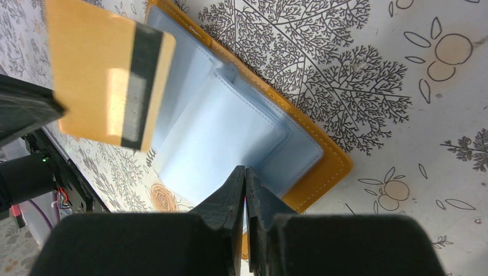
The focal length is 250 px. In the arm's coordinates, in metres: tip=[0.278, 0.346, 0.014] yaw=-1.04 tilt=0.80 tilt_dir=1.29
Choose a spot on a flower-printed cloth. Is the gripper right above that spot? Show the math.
Flower-printed cloth: pixel (375, 63)
Going straight down, the gripper lands at: (253, 166)
Error right in the image ≈ 0.061 m
Error up in the image ≈ 0.063 m
Image right, in the arm's axes = (cos(yaw), sin(yaw)) = (cos(-1.04), sin(-1.04)) = (0.506, -0.862)
Image up, in the arm's axes = (-sin(yaw), cos(yaw)) = (0.862, 0.506)
Move = error right · image right + error up · image up = 0.061 · (0.506, -0.862) + 0.063 · (0.862, 0.506) = (0.085, -0.021) m
New position = tip + move = (0.278, 0.346) + (0.085, -0.021) = (0.363, 0.325) m
Distance to move = √(0.085² + (-0.021)²) = 0.088 m
Lined up (within 0.02 m)? 0.088 ≥ 0.02, so no
